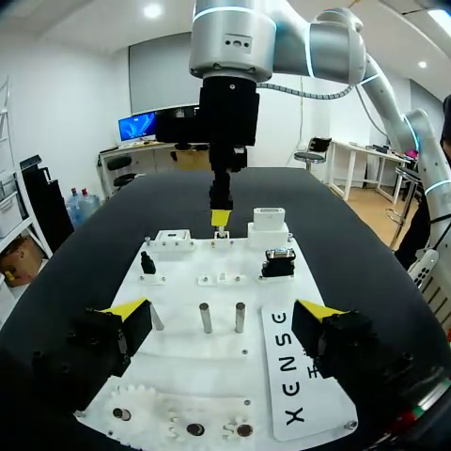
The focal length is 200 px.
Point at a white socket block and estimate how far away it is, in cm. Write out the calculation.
Pixel: (266, 218)
Endpoints: (254, 219), (284, 219)
Size in pixels = 284 − 254 = 30 px
True size ≈ 4.3 cm
Distance = focal length × true size ÷ size in pixels = 200 × 4.3 ÷ 30 = 28.7 cm
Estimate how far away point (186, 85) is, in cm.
247.2
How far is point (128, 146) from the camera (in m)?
2.369
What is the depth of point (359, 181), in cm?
237.1
